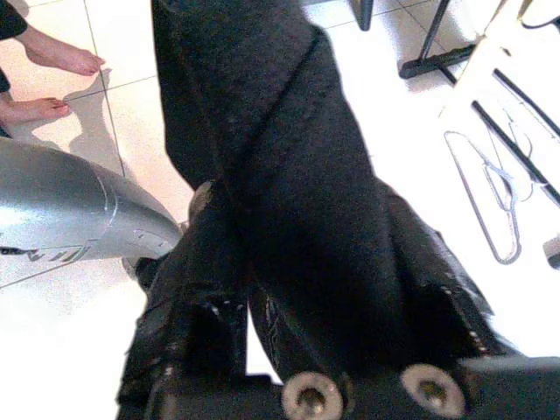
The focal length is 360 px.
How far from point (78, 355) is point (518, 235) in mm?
1026

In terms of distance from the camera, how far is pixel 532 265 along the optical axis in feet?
2.560

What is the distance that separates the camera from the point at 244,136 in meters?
0.062

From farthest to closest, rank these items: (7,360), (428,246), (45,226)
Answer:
(7,360) > (45,226) > (428,246)

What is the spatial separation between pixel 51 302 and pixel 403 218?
962 millimetres

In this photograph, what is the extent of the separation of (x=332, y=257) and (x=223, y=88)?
35 mm

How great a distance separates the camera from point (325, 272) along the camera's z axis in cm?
6.1

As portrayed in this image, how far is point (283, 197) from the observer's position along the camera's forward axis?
0.061 meters

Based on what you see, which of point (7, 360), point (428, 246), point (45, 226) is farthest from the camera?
point (7, 360)

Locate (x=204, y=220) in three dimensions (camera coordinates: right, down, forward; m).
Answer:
(-0.014, 0.003, 0.067)

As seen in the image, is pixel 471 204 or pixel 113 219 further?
pixel 471 204

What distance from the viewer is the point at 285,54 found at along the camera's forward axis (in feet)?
0.201

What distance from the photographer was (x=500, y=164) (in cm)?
91.0

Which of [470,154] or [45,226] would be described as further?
[470,154]

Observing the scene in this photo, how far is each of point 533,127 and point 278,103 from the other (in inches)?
44.86

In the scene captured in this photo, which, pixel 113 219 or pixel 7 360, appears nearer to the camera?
pixel 113 219

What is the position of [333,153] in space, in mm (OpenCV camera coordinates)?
(9, -9, 60)

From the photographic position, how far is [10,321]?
795mm

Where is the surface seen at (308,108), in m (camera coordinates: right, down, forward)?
(0.005, -0.017, 0.061)

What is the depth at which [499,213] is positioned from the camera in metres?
0.847

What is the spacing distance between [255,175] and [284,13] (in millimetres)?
29

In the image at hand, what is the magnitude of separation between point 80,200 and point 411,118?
948 millimetres

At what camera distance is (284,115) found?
61 mm
